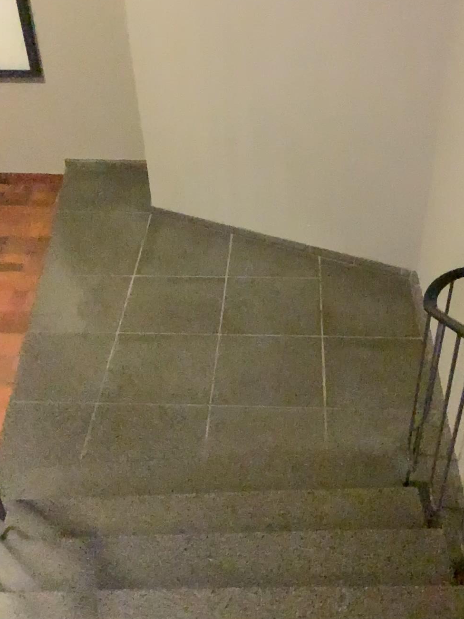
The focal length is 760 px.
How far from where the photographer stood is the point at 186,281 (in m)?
4.70

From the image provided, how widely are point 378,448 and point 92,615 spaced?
1653 mm

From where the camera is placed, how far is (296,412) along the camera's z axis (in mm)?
3785

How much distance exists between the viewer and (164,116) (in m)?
4.76

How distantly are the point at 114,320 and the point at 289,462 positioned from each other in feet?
4.94

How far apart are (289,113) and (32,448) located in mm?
2300

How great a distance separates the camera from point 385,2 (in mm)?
3715

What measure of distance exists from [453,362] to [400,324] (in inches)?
45.8

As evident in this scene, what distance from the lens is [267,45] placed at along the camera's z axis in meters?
4.15

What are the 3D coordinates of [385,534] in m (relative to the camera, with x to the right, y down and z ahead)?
(0.56, 0.82, 2.77)

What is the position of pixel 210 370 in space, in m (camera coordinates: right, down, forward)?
(-0.11, 0.33, 4.08)

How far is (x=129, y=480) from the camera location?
131 inches

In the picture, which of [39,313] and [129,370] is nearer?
[129,370]

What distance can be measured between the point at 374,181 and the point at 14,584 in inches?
114

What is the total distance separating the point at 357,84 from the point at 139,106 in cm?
146

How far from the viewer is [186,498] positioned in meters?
3.13

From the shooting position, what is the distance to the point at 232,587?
2.41 meters

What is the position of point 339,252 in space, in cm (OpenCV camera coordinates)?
(68, -36, 477)

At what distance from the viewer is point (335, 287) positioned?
15.0 ft
